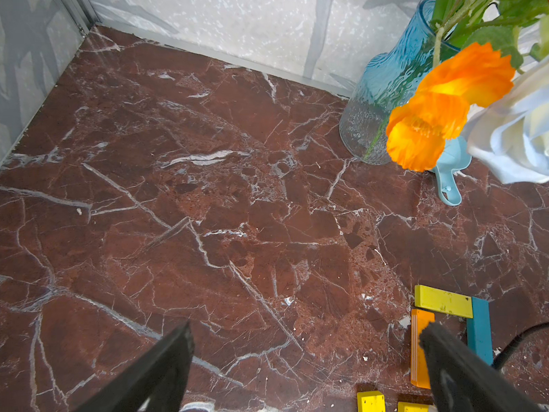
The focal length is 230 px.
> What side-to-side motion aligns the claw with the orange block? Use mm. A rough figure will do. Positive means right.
+146
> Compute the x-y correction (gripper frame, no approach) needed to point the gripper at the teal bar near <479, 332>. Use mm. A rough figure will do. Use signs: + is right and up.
+253, -222
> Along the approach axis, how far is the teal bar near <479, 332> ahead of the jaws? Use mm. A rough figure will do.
161
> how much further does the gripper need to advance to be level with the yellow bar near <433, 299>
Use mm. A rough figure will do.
181
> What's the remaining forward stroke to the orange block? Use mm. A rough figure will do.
108
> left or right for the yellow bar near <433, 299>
right
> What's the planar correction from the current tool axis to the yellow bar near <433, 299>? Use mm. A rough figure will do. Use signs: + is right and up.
+186, -181
